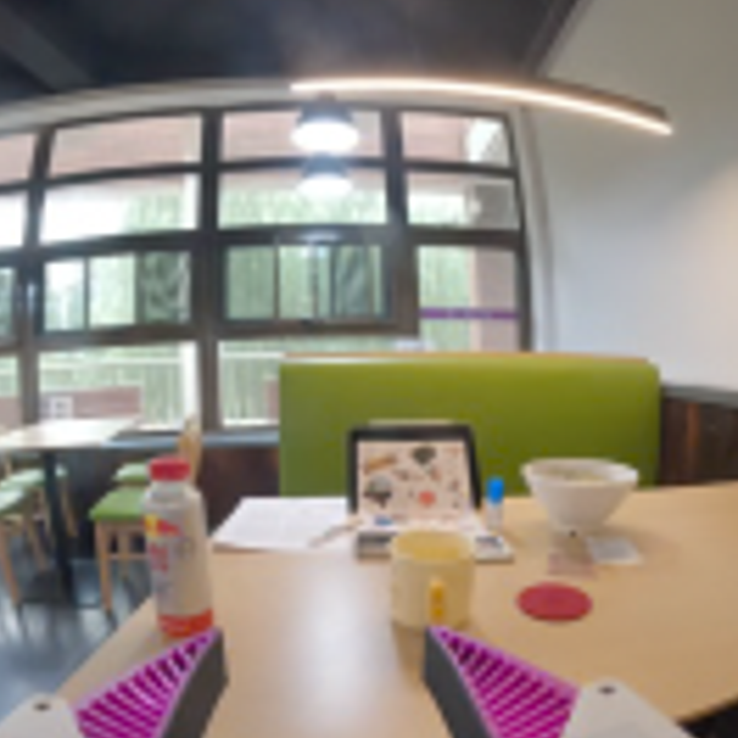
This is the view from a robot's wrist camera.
Range to the yellowish cup at (433, 567)? In feet, please.
=> approximately 1.4 feet
Determine the distance from point (528, 343) to the yellowish cup at (433, 567). In feet, please.
=> approximately 10.9 feet
How far is the small bottle at (176, 545) from me, looking through this camera? In feet, please.
=> approximately 1.3 feet
what is distance of point (36, 109) to the camera
In feet, please.
=> approximately 8.6 feet
